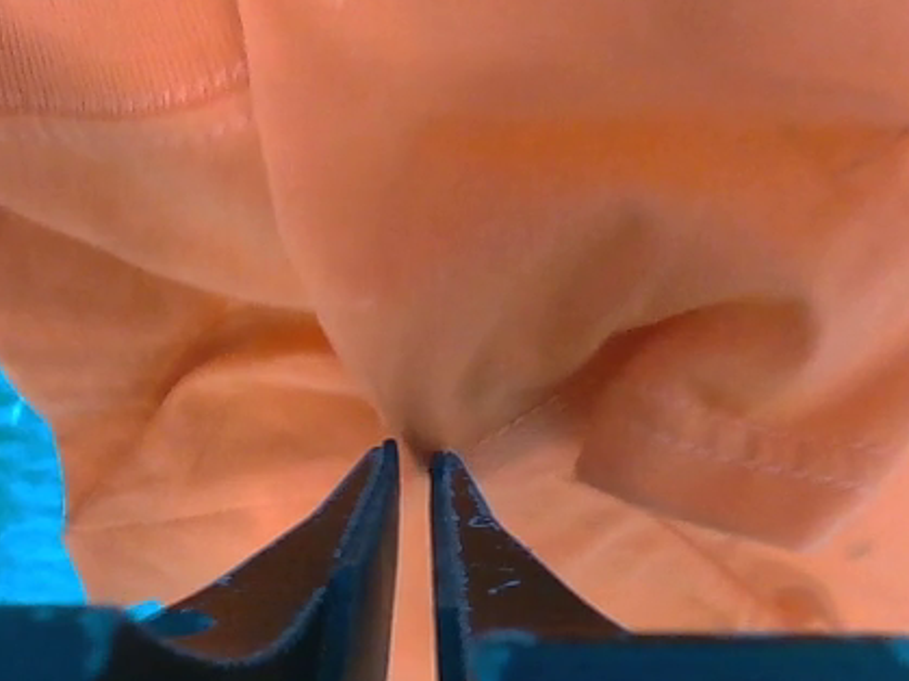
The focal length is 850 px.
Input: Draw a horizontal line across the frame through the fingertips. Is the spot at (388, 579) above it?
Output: no
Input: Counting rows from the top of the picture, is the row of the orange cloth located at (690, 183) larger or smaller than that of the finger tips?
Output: smaller
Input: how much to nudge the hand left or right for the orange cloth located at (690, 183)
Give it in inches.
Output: right by 1.8
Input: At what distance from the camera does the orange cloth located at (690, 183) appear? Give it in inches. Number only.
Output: 5.6
